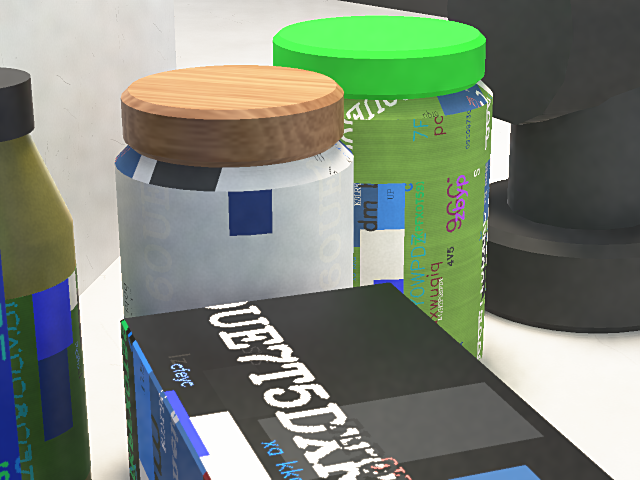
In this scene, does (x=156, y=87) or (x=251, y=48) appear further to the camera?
(x=251, y=48)

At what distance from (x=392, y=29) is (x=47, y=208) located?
149 millimetres

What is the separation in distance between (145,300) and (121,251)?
1.8cm

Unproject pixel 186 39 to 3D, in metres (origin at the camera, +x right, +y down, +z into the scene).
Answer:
(-0.110, -0.165, 1.052)

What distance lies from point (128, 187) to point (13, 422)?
0.426 feet

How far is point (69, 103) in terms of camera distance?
490 millimetres

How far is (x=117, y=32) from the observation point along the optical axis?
0.538 metres

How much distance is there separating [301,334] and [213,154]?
0.057m

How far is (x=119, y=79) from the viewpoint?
1.785ft

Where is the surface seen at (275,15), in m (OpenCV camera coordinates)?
(-0.041, -0.205, 1.164)

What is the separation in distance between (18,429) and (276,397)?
9.2cm

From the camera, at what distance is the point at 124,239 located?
1.133ft

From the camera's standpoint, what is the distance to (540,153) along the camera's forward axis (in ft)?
1.568

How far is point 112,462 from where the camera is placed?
38.4cm

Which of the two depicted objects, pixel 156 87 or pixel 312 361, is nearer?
pixel 312 361

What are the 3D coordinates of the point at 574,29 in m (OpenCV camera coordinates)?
(0.086, -0.071, 0.430)

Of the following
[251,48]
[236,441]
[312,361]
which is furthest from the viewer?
[251,48]

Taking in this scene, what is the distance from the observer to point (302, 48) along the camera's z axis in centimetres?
39.2

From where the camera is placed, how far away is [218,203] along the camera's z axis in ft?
1.058

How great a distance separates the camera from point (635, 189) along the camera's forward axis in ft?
1.565

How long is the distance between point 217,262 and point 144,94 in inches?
1.93

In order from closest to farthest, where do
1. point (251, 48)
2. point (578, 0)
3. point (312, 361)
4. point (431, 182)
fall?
point (312, 361), point (431, 182), point (578, 0), point (251, 48)
